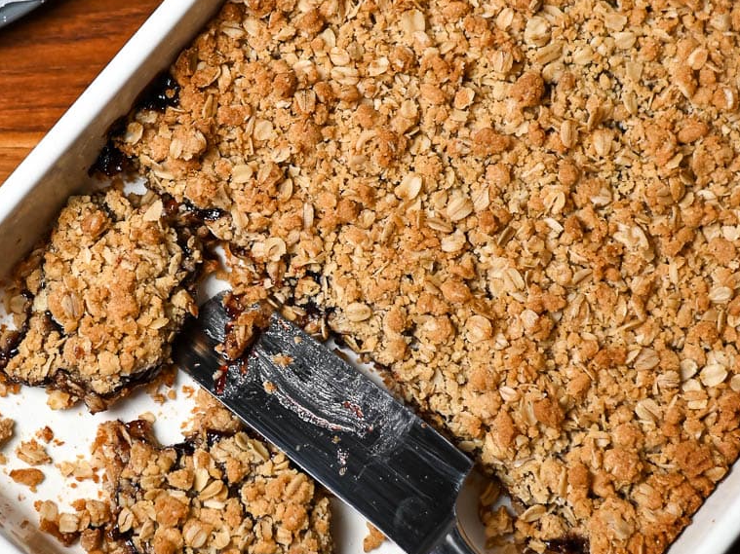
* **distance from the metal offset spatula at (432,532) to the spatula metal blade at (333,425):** 4.6 cm.
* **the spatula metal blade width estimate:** 3.7 cm.
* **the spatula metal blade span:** 10.3 cm.
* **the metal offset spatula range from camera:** 57.8 cm.
